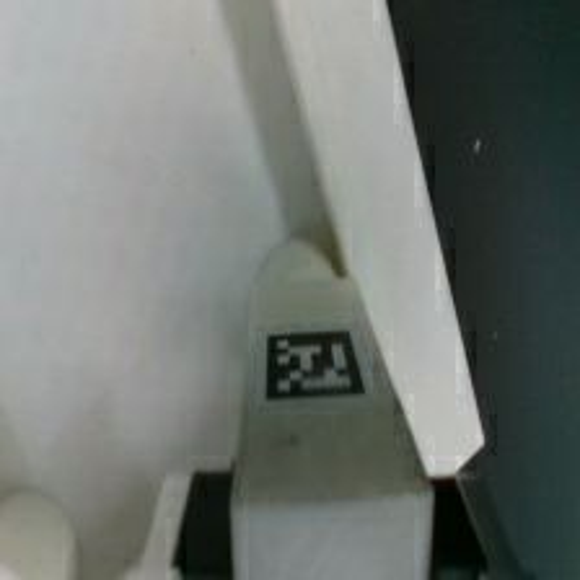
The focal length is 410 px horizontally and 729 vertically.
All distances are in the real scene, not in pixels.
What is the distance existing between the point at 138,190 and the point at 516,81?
0.135 meters

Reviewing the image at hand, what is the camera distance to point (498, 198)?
154 mm

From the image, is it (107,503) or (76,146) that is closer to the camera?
(76,146)

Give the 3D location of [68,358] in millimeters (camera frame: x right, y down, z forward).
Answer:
(-79, 14, 144)

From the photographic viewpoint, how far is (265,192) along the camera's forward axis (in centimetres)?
14.1

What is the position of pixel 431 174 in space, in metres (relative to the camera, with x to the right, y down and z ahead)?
(0.050, -0.023, 0.150)

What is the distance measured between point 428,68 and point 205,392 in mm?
103

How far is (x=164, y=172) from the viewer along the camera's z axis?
0.137 metres

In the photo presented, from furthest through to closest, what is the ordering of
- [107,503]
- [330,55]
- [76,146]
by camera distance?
[107,503]
[76,146]
[330,55]

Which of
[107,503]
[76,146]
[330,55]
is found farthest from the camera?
[107,503]

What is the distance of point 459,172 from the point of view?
0.151 metres

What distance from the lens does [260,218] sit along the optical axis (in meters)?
0.142

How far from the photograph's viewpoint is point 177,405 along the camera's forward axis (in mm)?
150

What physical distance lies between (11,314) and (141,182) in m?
0.052

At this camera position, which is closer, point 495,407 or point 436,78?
point 436,78

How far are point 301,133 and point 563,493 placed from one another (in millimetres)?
144

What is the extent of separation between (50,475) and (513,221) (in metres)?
0.181

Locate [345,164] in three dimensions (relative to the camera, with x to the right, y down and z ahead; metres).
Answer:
(0.015, -0.020, 0.117)

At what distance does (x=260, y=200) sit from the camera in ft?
0.464

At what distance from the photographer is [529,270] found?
6.29 inches

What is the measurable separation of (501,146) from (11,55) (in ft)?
0.546

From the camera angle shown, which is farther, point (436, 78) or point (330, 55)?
point (436, 78)

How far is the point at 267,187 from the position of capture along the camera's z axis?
0.463 ft
